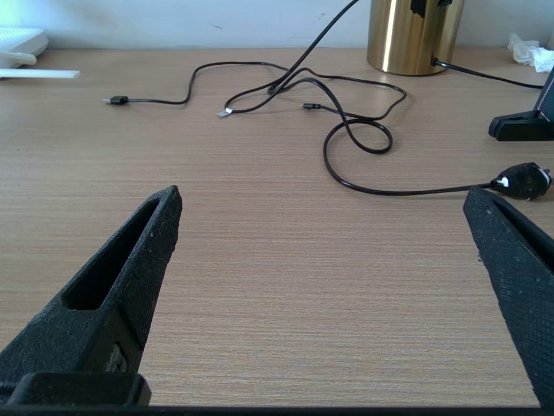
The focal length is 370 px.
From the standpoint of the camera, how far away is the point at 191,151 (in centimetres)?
39.1

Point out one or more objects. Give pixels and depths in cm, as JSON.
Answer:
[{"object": "desk", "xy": [269, 277], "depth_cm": 26.3}]

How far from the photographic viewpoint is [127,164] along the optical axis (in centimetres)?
37.9

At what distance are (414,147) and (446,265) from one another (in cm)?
15.4

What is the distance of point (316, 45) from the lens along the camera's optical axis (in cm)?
59.1

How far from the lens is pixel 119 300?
0.255 ft

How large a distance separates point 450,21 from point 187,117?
347 millimetres

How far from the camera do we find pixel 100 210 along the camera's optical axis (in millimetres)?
328

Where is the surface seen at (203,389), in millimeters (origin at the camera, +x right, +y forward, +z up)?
(-40, 208, -101)

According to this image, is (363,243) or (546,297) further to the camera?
(363,243)

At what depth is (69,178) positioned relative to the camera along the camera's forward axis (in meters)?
0.368

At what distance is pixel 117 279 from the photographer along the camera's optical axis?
0.082 meters

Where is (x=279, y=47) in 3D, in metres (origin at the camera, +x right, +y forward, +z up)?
(0.005, 0.596, 0.256)

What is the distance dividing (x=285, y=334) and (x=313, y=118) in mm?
270

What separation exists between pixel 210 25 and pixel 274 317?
508 mm

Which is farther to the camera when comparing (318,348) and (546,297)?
(318,348)

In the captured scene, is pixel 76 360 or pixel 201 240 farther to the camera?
pixel 201 240

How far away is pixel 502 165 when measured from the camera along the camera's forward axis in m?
0.349
